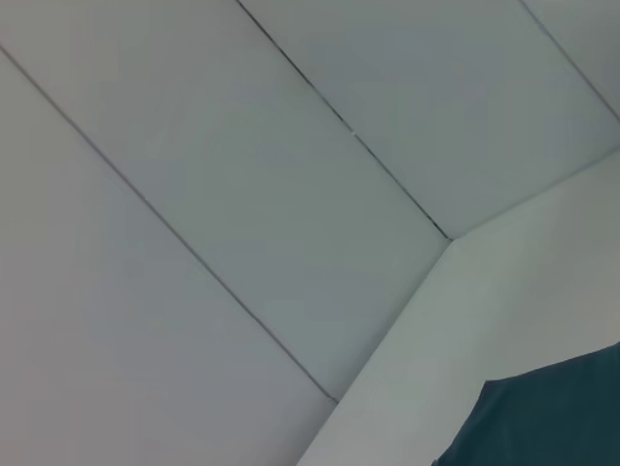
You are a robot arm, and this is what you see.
Taking 0.4 m as the threshold, is point column 573, row 285 beyond it from the camera? Answer: yes
Which sits further from the lens, point column 481, row 105 or point column 96, row 372? Answer: point column 481, row 105
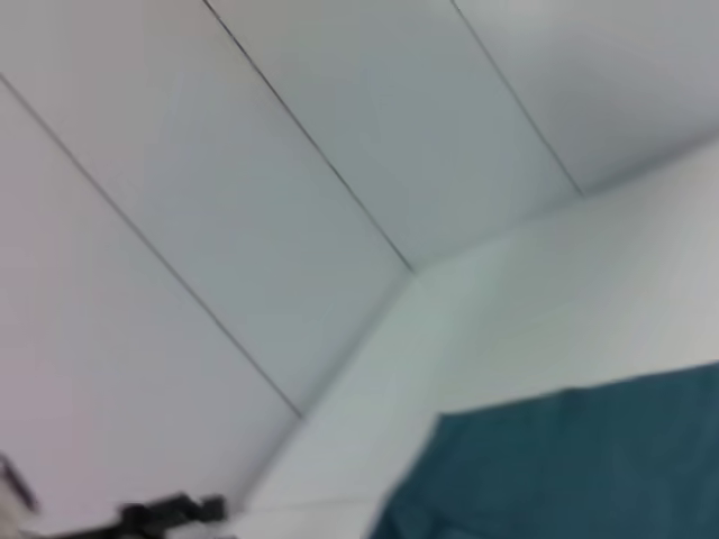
Taking 2.6 m as the threshold, is point column 366, row 413 beyond it from the camera? Answer: no
Which sits further from the lens, point column 127, row 340 or point column 644, row 239? Answer: point column 127, row 340
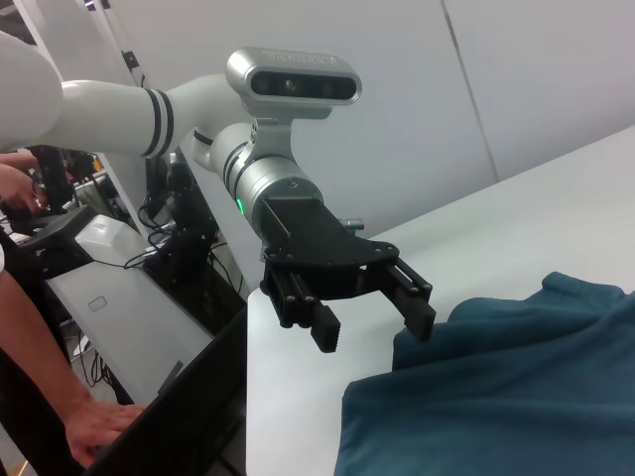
Taking 0.5 m as the threshold, is point column 543, row 187 beyond it from the camera? Answer: yes
Which sits further from the lens, point column 369, row 81 or point column 616, row 364? Answer: point column 369, row 81
